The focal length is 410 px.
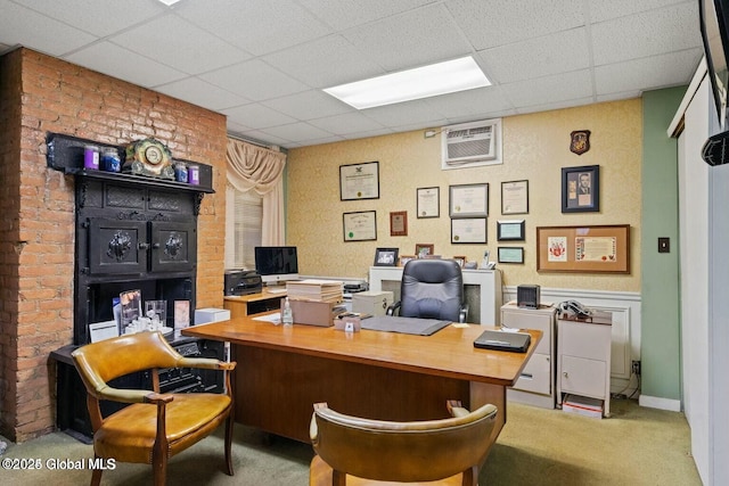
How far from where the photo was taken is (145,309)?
3457mm

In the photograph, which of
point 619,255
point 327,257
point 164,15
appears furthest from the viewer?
point 327,257

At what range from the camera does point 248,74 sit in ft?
10.1

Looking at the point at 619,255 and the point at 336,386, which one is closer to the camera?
the point at 336,386

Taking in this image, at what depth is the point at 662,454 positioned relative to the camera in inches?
100

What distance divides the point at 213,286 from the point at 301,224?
1.68 metres

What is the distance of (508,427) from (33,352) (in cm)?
330

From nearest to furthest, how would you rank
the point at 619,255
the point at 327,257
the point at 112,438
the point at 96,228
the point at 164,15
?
1. the point at 112,438
2. the point at 164,15
3. the point at 96,228
4. the point at 619,255
5. the point at 327,257

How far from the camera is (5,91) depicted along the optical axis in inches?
110

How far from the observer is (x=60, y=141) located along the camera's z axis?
110 inches

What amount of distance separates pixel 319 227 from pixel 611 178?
3211mm

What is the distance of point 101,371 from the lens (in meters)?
2.03

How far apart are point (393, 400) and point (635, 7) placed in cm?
247

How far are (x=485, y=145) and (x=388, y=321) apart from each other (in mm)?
2380

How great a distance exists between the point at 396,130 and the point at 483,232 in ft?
4.86

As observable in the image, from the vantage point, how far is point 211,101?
12.0ft

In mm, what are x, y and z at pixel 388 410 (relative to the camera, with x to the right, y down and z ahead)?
(130, 888, 2168)

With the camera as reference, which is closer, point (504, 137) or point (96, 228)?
point (96, 228)

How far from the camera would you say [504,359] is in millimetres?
1792

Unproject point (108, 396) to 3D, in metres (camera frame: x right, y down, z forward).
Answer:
(-1.14, 0.68, 1.82)

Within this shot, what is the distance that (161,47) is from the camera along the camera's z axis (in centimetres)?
266

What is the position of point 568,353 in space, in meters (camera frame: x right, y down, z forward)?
(1.64, 0.88, 3.28)

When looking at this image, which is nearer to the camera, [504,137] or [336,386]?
[336,386]
